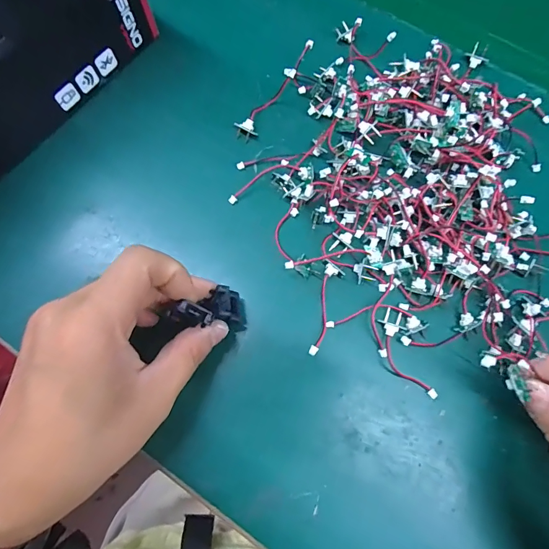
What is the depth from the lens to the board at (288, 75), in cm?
27.5
